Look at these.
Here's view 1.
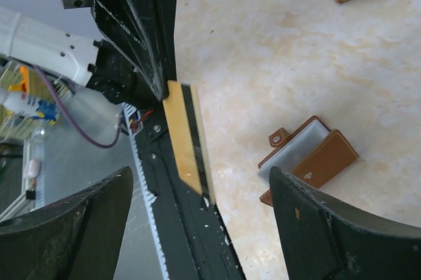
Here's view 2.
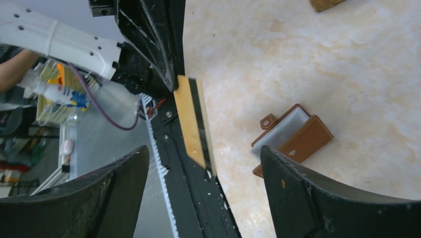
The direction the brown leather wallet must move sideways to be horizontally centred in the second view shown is left.
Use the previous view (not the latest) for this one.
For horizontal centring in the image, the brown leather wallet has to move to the left.
